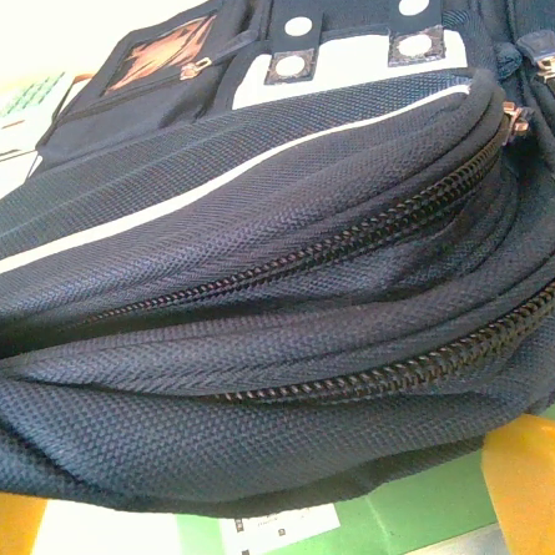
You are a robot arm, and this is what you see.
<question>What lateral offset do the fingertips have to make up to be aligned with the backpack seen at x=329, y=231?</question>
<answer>1.0 cm right</answer>
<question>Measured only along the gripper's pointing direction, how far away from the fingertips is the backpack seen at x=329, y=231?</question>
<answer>0.7 cm</answer>
